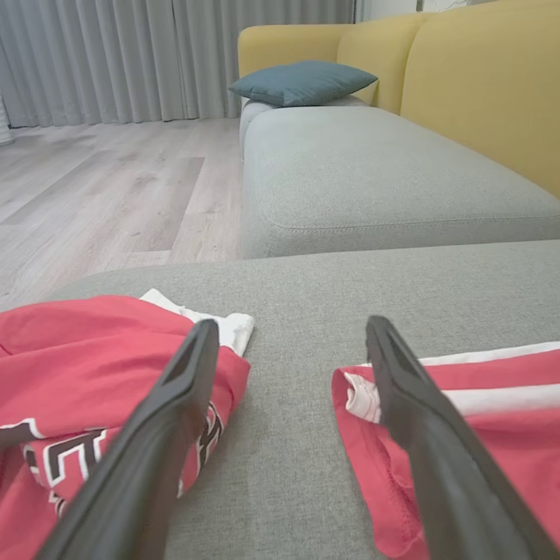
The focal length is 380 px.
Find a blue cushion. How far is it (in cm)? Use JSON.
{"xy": [309, 82], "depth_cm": 150.3}
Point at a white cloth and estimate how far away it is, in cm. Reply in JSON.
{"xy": [236, 325], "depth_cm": 28.6}
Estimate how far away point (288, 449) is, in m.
0.214
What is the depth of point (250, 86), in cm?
161.0
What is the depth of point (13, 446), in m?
0.178
